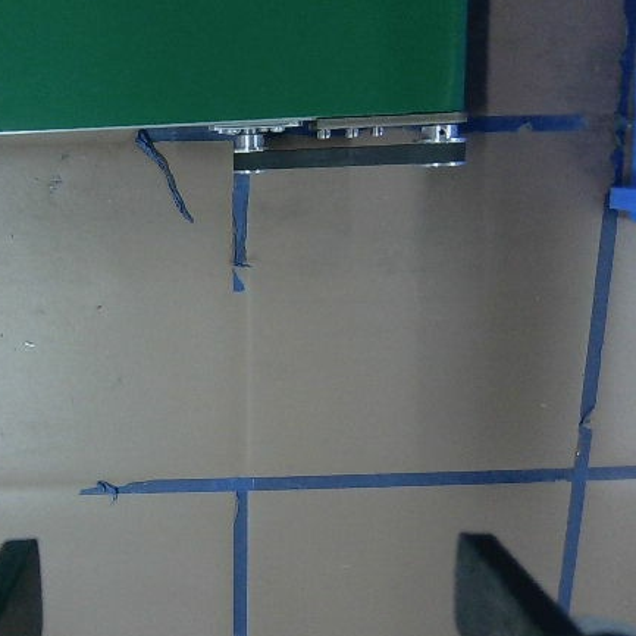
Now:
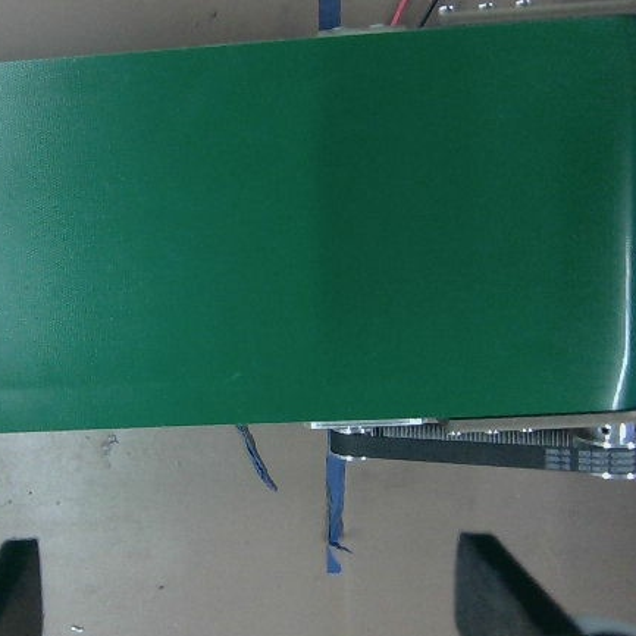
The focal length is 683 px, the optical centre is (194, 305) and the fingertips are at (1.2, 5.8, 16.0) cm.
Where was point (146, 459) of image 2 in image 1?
[84, 195]
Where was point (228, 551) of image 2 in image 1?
[153, 274]
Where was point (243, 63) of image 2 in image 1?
out of view
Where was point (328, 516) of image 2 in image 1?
[234, 243]
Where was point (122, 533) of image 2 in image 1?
[66, 262]
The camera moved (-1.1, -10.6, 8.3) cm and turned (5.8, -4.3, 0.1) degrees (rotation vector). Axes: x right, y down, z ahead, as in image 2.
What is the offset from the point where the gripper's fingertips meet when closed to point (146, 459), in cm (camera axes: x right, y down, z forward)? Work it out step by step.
Same point in image 1: (84, 195)
Lens distortion: small
With the camera's turn undone = (84, 195) rotated by (-5.8, 4.3, -0.1) degrees = (137, 266)
Parallax in y = 266 - 459 = -193 px
Pixels from centre = 266 - 305 = -39 px
Depth = (focal length × move down - pixels from centre × move ahead) / parallax = (683 × (-10.6) - (-39) × 8.3) / (-193) = (-7239.8 - (-323.7)) / (-193) = -6916.1 / (-193) = 35.8 cm
Right of the camera = (x - centre x) × depth / focal length = (146 - 194) × 35.8 / 683 = -2.5 cm
Down from the camera = (y - centre y) × depth / focal length = (459 - 305) × 35.8 / 683 = 8.1 cm
Offset = (right, down, depth) - fingertips = (-2.5, 8.1, 35.8) - (1.2, 5.8, 16.0) = (-3.7, 2.3, 19.8) cm
If I closed now, would that point be between the fingertips? no
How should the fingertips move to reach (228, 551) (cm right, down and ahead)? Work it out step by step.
Same point in image 1: (153, 274)
Lens distortion: small
With the camera's turn undone = (153, 274) rotated by (-5.8, 4.3, -0.1) degrees = (204, 343)
Parallax in y = 343 - 551 = -208 px
Pixels from centre = 343 - 305 = 38 px
Depth = (focal length × move down - pixels from centre × move ahead) / parallax = (683 × (-10.6) - 38 × 8.3) / (-208) = (-7239.8 - 315.4) / (-208) = -7555.2 / (-208) = 36.3 cm
Right of the camera = (x - centre x) × depth / focal length = (228 - 194) × 36.3 / 683 = 1.8 cm
Down from the camera = (y - centre y) × depth / focal length = (551 - 305) × 36.3 / 683 = 13.1 cm
Offset = (right, down, depth) - fingertips = (1.8, 13.1, 36.3) - (1.2, 5.8, 16.0) = (0.6, 7.3, 20.3) cm
If I closed now, would that point be between the fingertips? no
